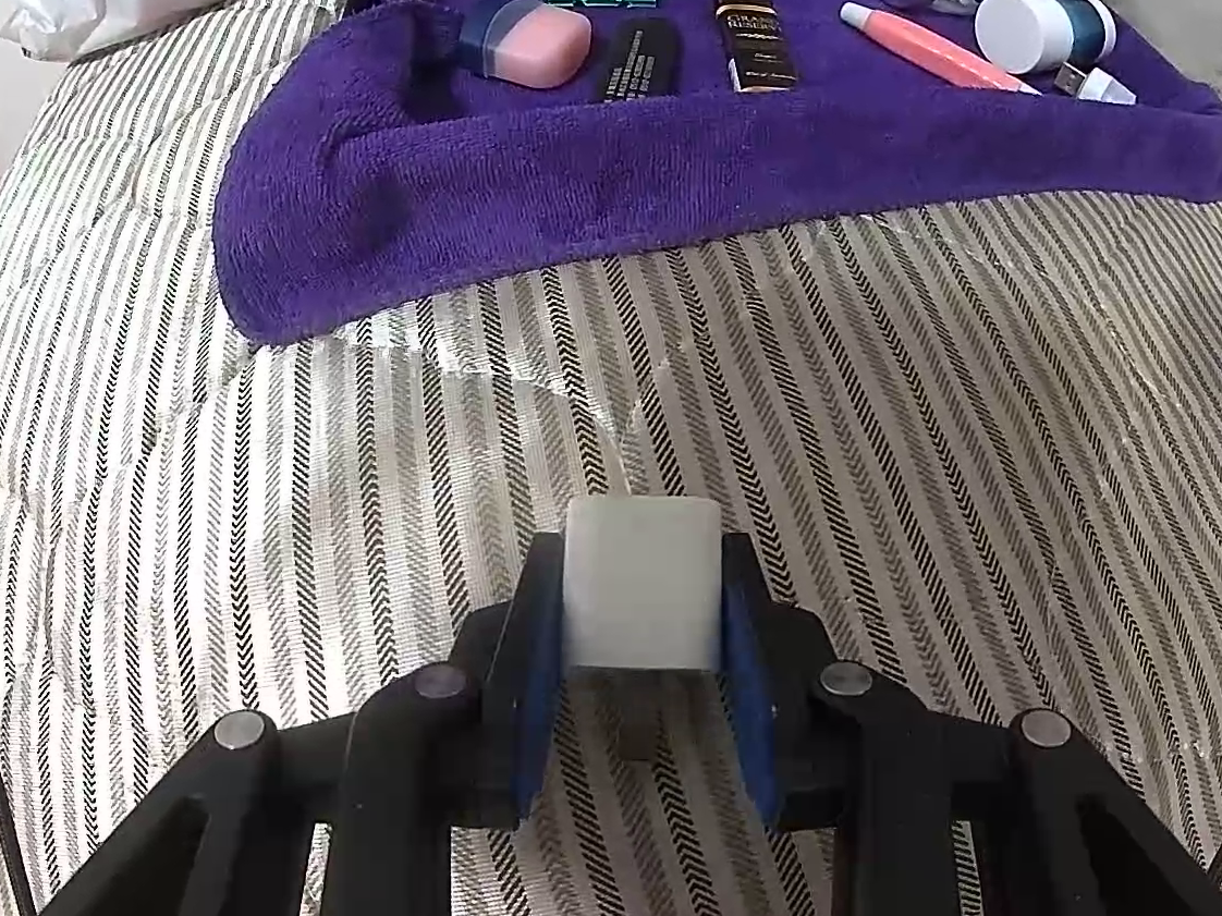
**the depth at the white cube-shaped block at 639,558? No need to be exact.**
10 centimetres.

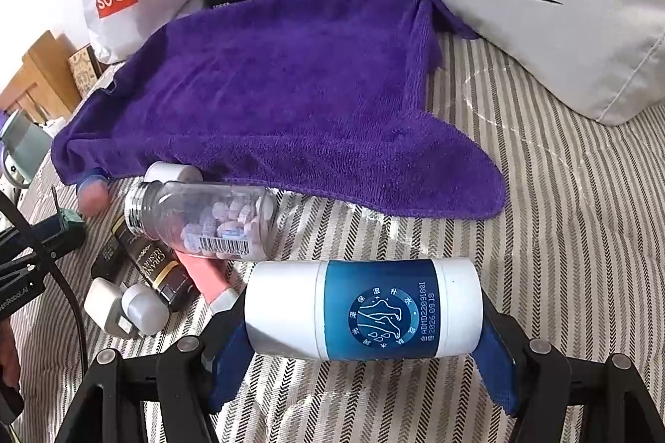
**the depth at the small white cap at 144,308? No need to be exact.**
12 centimetres.

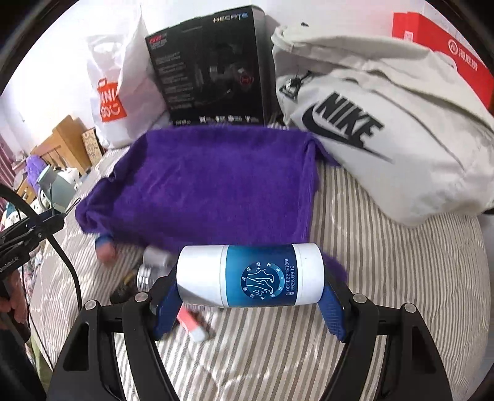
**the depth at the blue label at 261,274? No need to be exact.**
8 centimetres.

